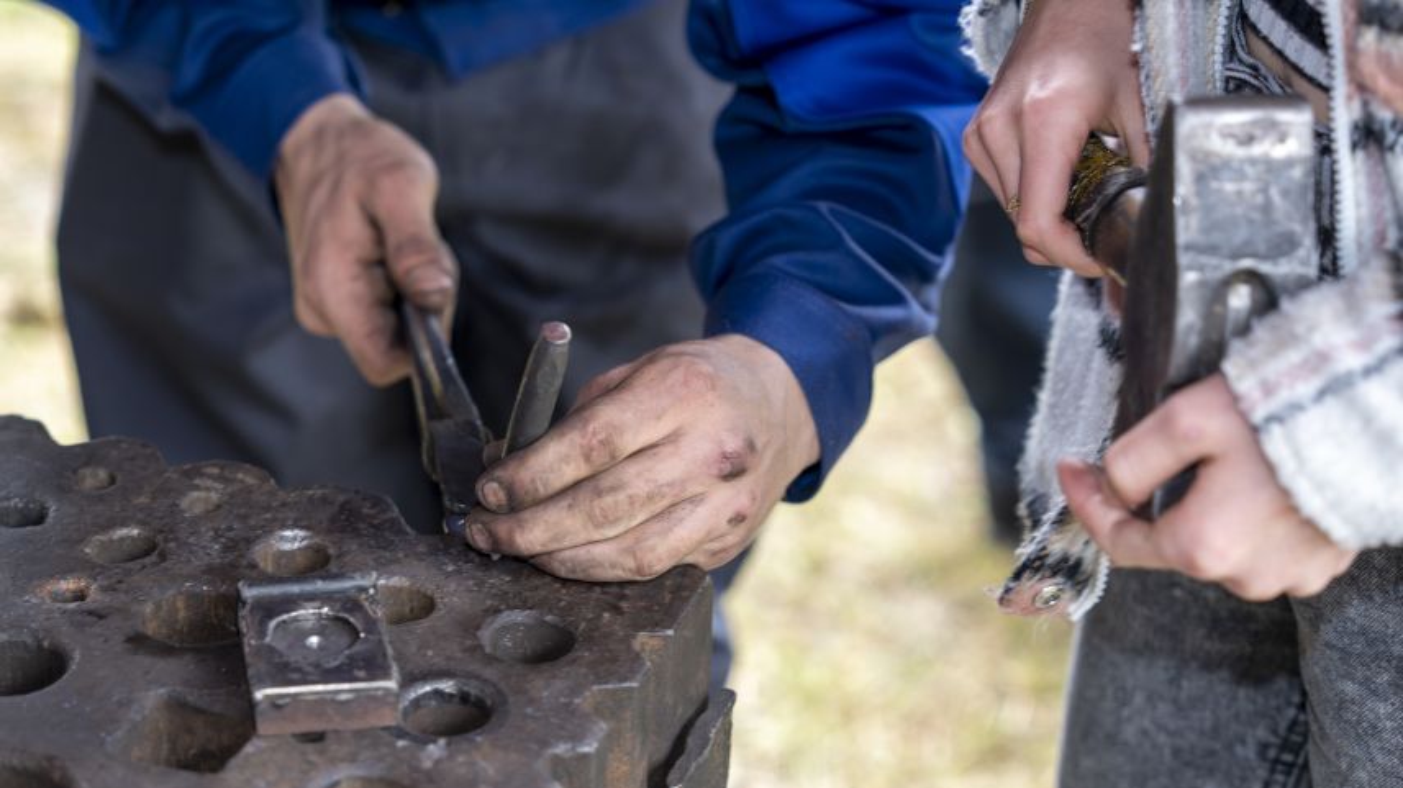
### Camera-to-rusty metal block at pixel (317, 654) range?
Approximately 33.1 inches

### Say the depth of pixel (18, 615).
Approximately 34.8 inches

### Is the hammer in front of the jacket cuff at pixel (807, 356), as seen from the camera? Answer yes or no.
Yes

